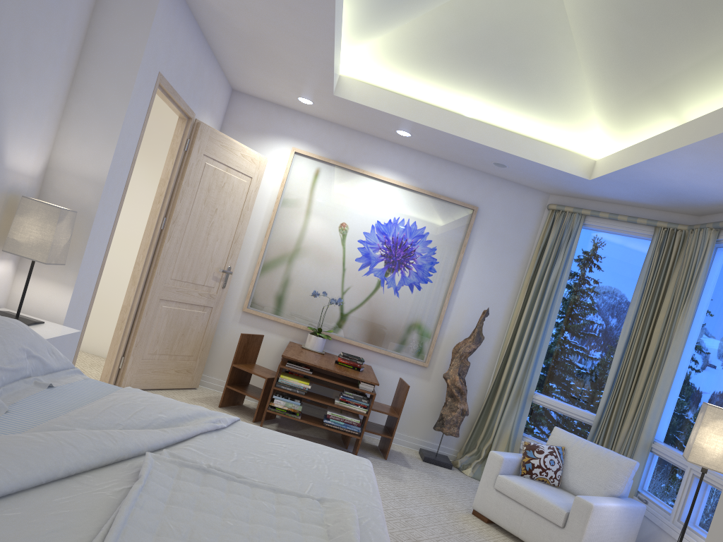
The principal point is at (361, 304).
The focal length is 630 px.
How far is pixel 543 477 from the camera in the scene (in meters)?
4.14

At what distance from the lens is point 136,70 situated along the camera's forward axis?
3207 millimetres

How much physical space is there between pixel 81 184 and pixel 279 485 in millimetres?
2022

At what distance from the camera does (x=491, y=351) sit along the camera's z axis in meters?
5.51

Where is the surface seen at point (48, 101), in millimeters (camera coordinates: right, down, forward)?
(-1514, -983, 3023)

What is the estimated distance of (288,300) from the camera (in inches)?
212

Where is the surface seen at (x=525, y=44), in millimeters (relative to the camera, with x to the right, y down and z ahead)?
(1075, -1707, 4096)

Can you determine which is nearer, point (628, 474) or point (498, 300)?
point (628, 474)

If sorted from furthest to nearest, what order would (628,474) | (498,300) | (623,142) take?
(498,300) > (623,142) > (628,474)

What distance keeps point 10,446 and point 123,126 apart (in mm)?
2066

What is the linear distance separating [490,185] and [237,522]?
14.3 feet

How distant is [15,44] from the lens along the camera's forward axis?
8.61 feet

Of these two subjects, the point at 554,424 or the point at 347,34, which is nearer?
the point at 347,34

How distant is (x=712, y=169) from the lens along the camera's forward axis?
363cm

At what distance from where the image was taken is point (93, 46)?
126 inches

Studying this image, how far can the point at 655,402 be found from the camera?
14.5ft

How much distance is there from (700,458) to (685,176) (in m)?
1.75

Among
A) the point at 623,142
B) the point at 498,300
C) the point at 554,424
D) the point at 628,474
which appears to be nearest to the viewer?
the point at 628,474

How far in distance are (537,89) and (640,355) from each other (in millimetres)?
2123

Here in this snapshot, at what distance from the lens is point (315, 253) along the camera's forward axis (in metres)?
5.39

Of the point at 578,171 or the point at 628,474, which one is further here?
the point at 578,171

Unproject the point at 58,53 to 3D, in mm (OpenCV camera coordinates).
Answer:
(-1445, -1195, 2980)

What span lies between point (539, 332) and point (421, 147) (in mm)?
1840
